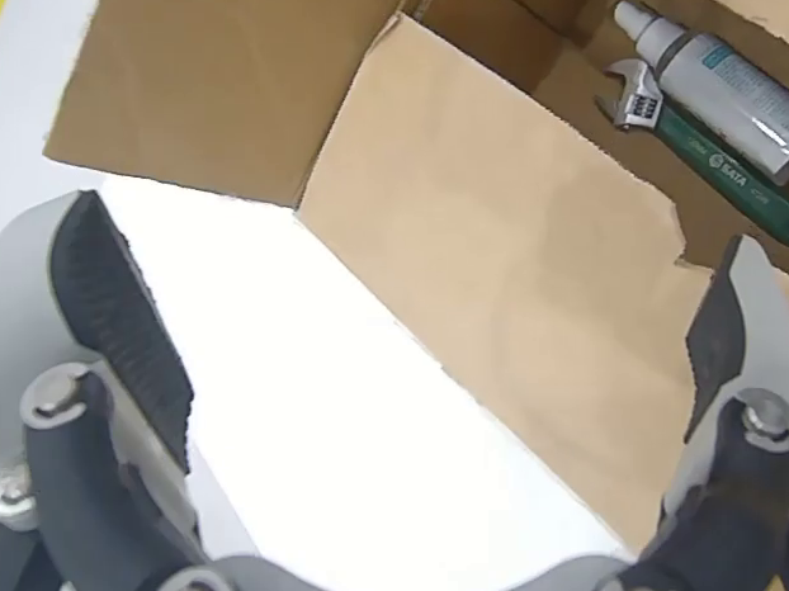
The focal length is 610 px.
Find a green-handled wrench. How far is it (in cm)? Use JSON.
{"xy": [642, 105], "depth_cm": 38.0}
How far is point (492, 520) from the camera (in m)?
0.435
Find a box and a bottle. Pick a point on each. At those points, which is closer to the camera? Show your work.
Box: at (343, 17), depth ≈ 27.9 cm
Bottle: at (749, 109), depth ≈ 32.4 cm
Comparison: 27.9 < 32.4
Closer to the camera: box
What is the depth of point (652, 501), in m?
0.225
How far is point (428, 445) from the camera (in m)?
0.464
